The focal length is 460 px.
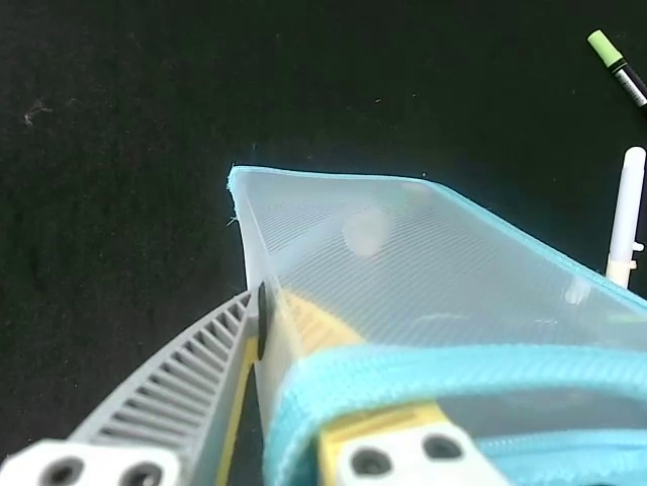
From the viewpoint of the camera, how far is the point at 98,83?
338mm

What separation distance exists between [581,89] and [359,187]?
17.8 centimetres

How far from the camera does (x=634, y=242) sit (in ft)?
0.99

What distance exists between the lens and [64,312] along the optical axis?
29.9 cm

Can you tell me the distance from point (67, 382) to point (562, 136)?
1.202ft

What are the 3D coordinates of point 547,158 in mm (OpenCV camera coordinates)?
(162, -54, 319)

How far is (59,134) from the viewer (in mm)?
329

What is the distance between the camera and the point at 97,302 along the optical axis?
0.30m

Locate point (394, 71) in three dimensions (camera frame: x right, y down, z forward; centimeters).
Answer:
(6.0, -12.1, 33.8)

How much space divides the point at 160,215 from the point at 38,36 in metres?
0.17

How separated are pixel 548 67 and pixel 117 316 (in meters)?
0.35

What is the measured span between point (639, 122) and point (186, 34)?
334 mm

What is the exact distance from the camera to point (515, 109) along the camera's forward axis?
1.077 ft

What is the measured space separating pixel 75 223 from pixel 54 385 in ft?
0.34

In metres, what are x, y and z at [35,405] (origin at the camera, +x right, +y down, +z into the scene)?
(-0.171, 0.104, 0.285)

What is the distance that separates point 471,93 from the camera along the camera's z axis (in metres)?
0.33

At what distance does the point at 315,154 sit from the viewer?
322 mm

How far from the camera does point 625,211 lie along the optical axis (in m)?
0.31
